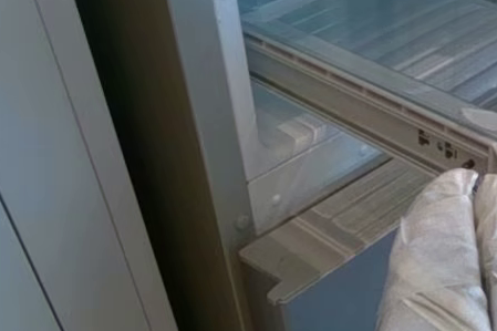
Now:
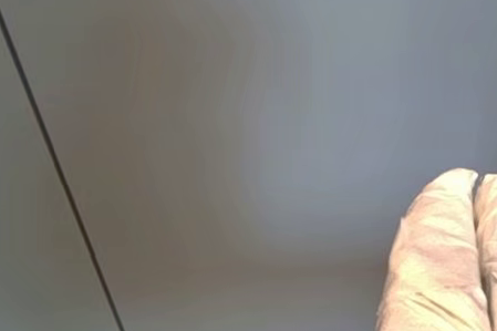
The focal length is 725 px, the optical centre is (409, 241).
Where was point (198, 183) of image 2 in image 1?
out of view
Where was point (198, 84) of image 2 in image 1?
out of view
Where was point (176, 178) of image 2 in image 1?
out of view
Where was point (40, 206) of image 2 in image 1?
out of view
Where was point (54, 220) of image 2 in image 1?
out of view
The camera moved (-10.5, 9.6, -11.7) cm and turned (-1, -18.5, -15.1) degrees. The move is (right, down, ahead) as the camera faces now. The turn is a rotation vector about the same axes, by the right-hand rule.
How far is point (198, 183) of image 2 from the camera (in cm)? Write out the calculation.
Same point in image 1: out of view, so can't triangulate
Depth ≈ 59.6 cm
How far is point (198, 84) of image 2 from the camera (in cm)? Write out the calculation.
Same point in image 1: out of view, so can't triangulate
Depth ≈ 53.7 cm
